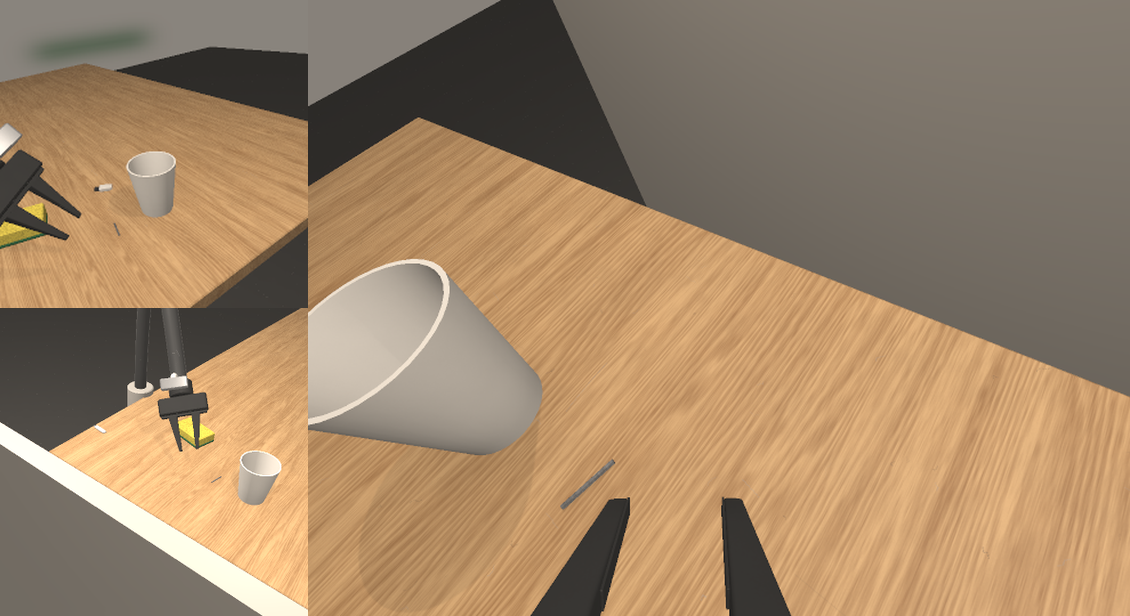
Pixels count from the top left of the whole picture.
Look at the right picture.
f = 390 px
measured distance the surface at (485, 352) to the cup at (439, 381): 2.8 centimetres
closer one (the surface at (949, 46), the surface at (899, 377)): the surface at (899, 377)
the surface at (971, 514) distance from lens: 17.8 centimetres
